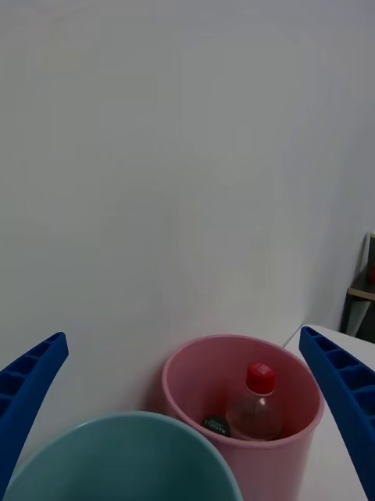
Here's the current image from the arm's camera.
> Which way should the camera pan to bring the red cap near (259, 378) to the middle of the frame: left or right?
right
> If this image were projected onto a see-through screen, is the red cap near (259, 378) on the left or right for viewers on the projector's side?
right
